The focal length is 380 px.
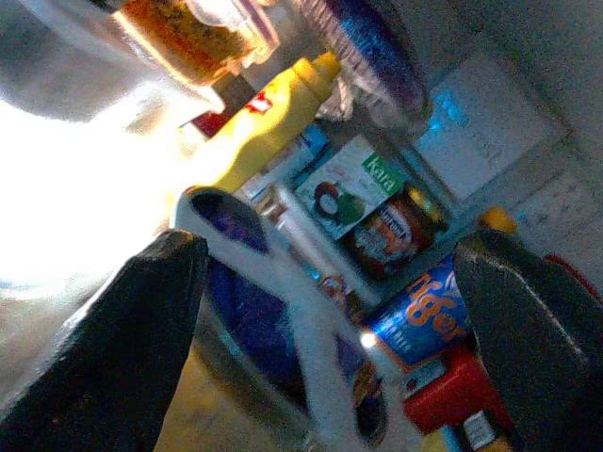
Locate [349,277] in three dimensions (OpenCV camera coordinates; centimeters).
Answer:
(3.9, 4.6, 31.5)

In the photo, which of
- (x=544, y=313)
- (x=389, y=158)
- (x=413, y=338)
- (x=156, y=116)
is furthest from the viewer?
(x=389, y=158)

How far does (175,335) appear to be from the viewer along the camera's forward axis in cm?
8.1

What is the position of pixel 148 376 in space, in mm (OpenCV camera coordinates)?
(-28, 28, 69)

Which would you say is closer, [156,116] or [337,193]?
[156,116]

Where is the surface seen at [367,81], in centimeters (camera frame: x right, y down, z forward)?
(4.8, -10.2, 27.7)

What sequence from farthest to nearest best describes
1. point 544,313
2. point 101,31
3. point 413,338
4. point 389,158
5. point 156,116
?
point 389,158 > point 413,338 > point 156,116 > point 101,31 > point 544,313

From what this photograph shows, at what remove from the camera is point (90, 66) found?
6.14 inches

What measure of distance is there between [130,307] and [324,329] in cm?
15.1

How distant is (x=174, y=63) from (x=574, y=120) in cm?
33.7

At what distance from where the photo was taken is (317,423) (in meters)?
0.148

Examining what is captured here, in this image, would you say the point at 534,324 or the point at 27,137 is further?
the point at 27,137

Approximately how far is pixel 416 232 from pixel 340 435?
8.92 inches

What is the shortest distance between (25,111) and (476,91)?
355 millimetres

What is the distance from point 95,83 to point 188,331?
131 millimetres

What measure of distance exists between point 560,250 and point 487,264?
1.169 ft

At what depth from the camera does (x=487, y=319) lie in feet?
0.282

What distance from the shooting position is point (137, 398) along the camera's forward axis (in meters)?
0.066

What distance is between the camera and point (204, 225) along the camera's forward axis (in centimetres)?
18.1

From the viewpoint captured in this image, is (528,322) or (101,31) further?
(101,31)

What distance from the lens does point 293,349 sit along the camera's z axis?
6.64 inches

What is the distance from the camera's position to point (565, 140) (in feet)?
1.179

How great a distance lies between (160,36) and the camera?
7.66 inches
